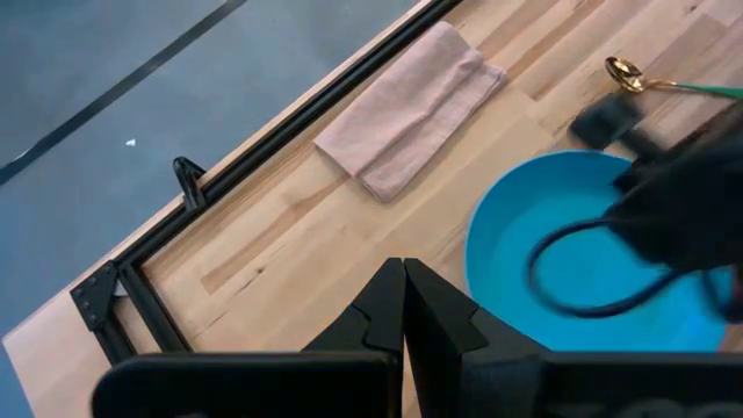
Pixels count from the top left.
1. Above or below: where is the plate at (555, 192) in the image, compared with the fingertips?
above
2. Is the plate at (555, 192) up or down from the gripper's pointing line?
down
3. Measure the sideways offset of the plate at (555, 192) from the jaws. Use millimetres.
202 millimetres to the right
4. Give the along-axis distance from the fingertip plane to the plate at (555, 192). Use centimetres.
32.8 centimetres
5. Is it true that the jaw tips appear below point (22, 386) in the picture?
no
